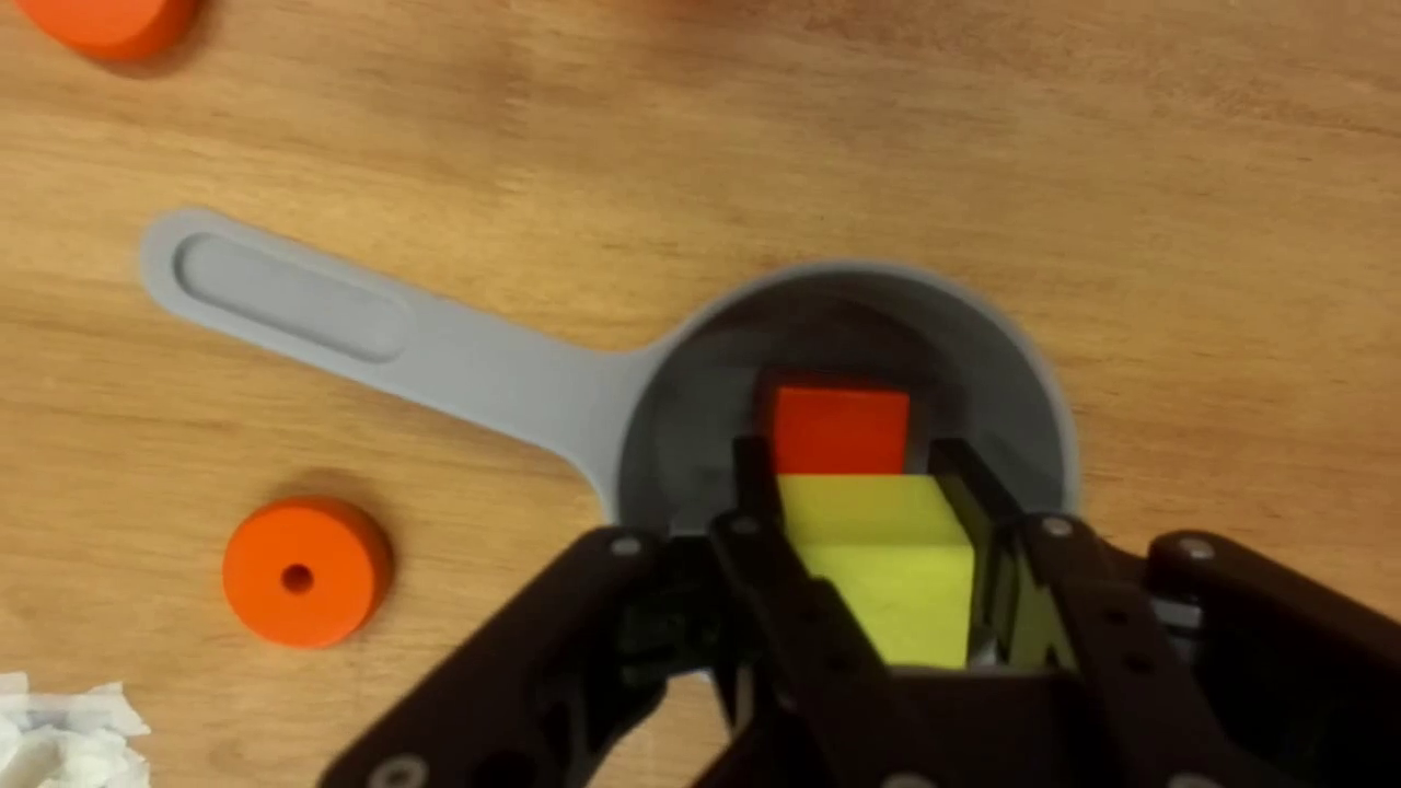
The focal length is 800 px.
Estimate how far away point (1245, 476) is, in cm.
21.1
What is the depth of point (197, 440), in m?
0.19
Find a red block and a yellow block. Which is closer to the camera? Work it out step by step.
Red block: pixel (841, 429), depth ≈ 17.0 cm
Yellow block: pixel (909, 597), depth ≈ 13.8 cm
Compare the depths: 13.8 < 17.0
Closer: yellow block
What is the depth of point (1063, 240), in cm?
19.8
